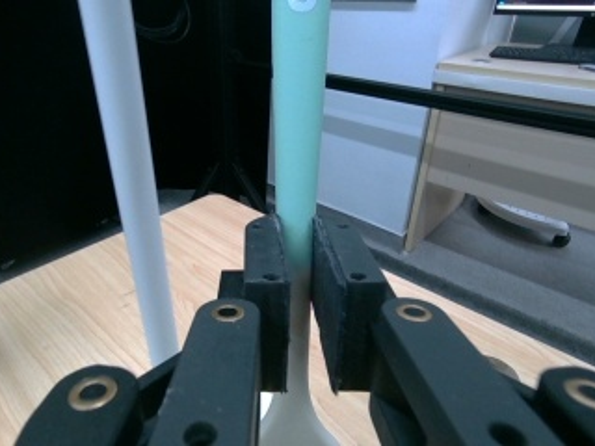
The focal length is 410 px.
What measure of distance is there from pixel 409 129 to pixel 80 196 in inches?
52.54

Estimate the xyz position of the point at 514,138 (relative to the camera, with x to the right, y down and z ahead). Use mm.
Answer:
(668, -262, 1311)

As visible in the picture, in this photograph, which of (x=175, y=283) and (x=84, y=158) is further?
(x=84, y=158)

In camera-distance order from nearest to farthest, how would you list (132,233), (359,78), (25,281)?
1. (132,233)
2. (25,281)
3. (359,78)

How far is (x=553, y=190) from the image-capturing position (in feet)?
4.25

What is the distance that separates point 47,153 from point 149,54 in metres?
0.58

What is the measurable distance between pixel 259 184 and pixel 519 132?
0.95m

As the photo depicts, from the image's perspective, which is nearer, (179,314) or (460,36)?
(179,314)

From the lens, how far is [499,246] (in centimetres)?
175.6

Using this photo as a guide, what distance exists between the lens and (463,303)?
4.709 ft

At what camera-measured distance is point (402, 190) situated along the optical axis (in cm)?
157.0

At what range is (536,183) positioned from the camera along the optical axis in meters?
1.32

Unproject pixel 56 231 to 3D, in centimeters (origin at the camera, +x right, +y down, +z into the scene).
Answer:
(-100.1, 3.5, 159.4)

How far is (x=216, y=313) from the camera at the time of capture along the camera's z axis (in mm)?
68

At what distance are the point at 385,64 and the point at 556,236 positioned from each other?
103.2 cm

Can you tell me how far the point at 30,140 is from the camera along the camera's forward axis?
4.541 feet

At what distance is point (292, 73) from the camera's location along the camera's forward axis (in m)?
0.08

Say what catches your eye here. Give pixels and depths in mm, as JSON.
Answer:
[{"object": "mint handle", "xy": [300, 121], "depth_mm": 86}]
